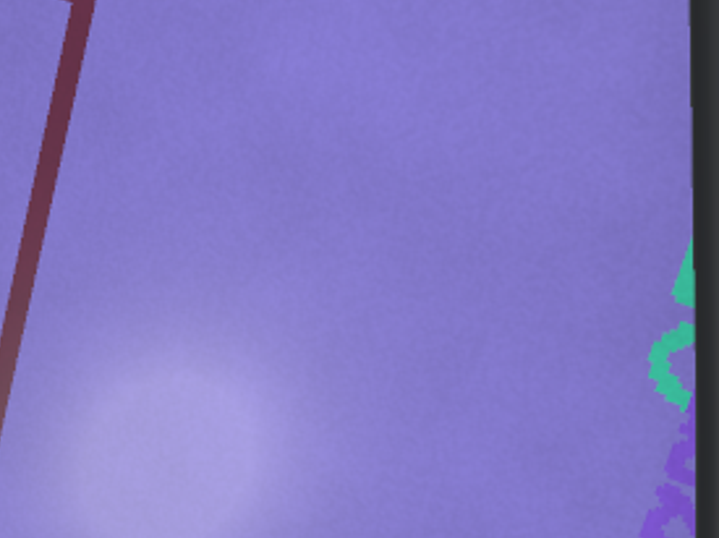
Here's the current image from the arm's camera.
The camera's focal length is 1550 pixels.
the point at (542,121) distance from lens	7 inches
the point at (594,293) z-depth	7 inches
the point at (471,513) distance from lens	7 inches
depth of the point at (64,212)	8 inches
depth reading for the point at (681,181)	7 inches
